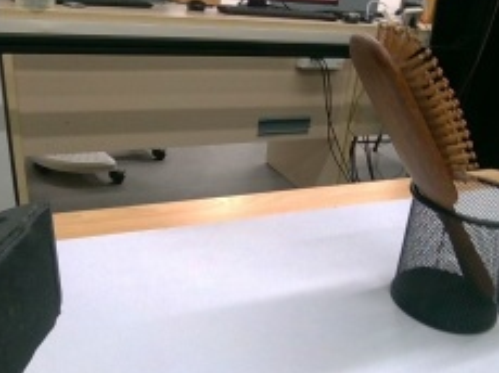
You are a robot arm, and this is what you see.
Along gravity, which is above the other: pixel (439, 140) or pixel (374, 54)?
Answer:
It's pixel (374, 54).
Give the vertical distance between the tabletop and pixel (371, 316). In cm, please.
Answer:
Its height is 0.0cm.
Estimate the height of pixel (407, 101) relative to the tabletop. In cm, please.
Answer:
Its height is 17.4cm.
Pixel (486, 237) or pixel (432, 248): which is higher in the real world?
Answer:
It's pixel (486, 237).
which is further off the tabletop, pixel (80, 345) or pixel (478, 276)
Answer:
Pixel (478, 276) is higher.
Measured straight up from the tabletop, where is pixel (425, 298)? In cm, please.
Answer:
Its height is 2.1cm.
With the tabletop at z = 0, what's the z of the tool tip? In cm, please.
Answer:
I'd estimate 17.9cm.
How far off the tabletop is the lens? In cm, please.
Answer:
The camera is at 23.0cm.
